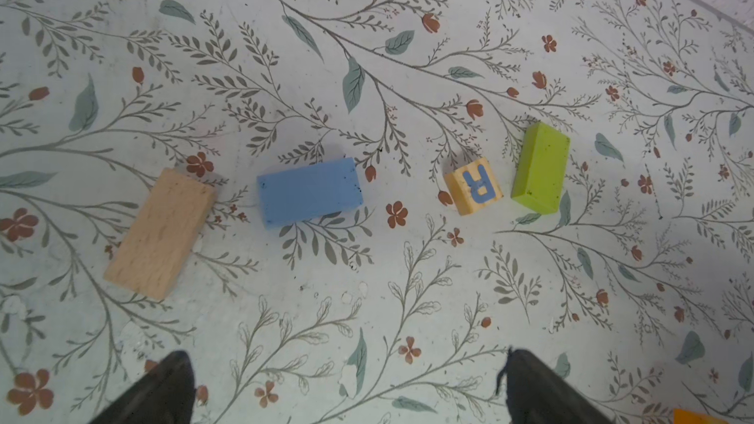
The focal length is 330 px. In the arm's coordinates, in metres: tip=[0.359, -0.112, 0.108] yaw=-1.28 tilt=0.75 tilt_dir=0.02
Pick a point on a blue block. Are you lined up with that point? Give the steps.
Blue block: at (307, 192)
Where the gripper would land if it went straight down: (305, 321)
Gap right in the picture ≈ -0.002 m
Gap up in the picture ≈ 0.070 m
Picture right, in the arm's axes = (cos(yaw), sin(yaw)) = (cos(-1.28), sin(-1.28)) = (0.287, -0.958)
Picture up, in the arm's axes = (-sin(yaw), cos(yaw)) = (0.958, 0.287)
Move = gap right × picture right + gap up × picture up = -0.002 × (0.287, -0.958) + 0.070 × (0.958, 0.287) = (0.066, 0.022) m
Goal = tip + move = (0.359, -0.112) + (0.066, 0.022) = (0.425, -0.090) m
Length of the move = √(0.066² + 0.022²) = 0.070 m
Lined up (within 0.02 m)? 0.070 ≥ 0.02, so no
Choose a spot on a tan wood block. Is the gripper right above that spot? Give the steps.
Tan wood block: at (156, 248)
Where the gripper would land if it went straight down: (305, 321)
Gap right in the picture ≈ -0.079 m
Gap up in the picture ≈ 0.038 m
Picture right, in the arm's axes = (cos(yaw), sin(yaw)) = (cos(-1.28), sin(-1.28)) = (0.287, -0.958)
Picture up, in the arm's axes = (-sin(yaw), cos(yaw)) = (0.958, 0.287)
Move = gap right × picture right + gap up × picture up = -0.079 × (0.287, -0.958) + 0.038 × (0.958, 0.287) = (0.014, 0.087) m
Goal = tip + move = (0.359, -0.112) + (0.014, 0.087) = (0.373, -0.025) m
Length of the move = √(0.014² + 0.087²) = 0.088 m
Lined up (within 0.02 m)? 0.088 ≥ 0.02, so no
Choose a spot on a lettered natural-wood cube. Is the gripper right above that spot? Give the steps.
Lettered natural-wood cube: at (475, 190)
Where the gripper would land if it went straight down: (305, 321)
Gap right in the picture ≈ 0.112 m
Gap up in the picture ≈ 0.076 m
Picture right, in the arm's axes = (cos(yaw), sin(yaw)) = (cos(-1.28), sin(-1.28)) = (0.287, -0.958)
Picture up, in the arm's axes = (-sin(yaw), cos(yaw)) = (0.958, 0.287)
Move = gap right × picture right + gap up × picture up = 0.112 × (0.287, -0.958) + 0.076 × (0.958, 0.287) = (0.105, -0.085) m
Goal = tip + move = (0.359, -0.112) + (0.105, -0.085) = (0.464, -0.197) m
Length of the move = √(0.105² + (-0.085)²) = 0.135 m
Lined up (within 0.02 m)? 0.135 ≥ 0.02, so no
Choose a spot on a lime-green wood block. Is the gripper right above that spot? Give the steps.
Lime-green wood block: at (540, 172)
Where the gripper would land if it went straight down: (305, 321)
Gap right in the picture ≈ 0.171 m
Gap up in the picture ≈ 0.092 m
Picture right, in the arm's axes = (cos(yaw), sin(yaw)) = (cos(-1.28), sin(-1.28)) = (0.287, -0.958)
Picture up, in the arm's axes = (-sin(yaw), cos(yaw)) = (0.958, 0.287)
Move = gap right × picture right + gap up × picture up = 0.171 × (0.287, -0.958) + 0.092 × (0.958, 0.287) = (0.137, -0.137) m
Goal = tip + move = (0.359, -0.112) + (0.137, -0.137) = (0.496, -0.249) m
Length of the move = √(0.137² + (-0.137)²) = 0.194 m
Lined up (within 0.02 m)? 0.194 ≥ 0.02, so no
